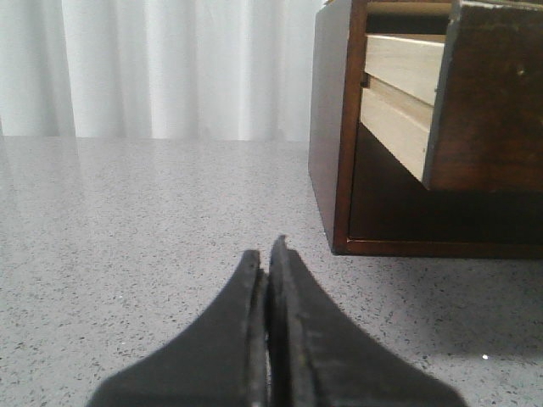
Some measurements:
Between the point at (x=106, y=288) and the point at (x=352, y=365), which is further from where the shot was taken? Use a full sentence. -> Of the point at (x=352, y=365) and the point at (x=106, y=288), the one farther from the camera is the point at (x=106, y=288).
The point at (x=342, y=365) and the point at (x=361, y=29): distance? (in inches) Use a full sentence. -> The point at (x=342, y=365) and the point at (x=361, y=29) are 10.9 inches apart.
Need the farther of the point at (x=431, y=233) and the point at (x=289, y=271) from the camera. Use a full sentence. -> Between the point at (x=431, y=233) and the point at (x=289, y=271), the greater distance from the camera belongs to the point at (x=431, y=233).
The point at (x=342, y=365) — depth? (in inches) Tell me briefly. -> The depth of the point at (x=342, y=365) is 2.5 inches.
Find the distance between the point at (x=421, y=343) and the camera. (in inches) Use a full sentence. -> From the look of it, the point at (x=421, y=343) is 9.9 inches from the camera.
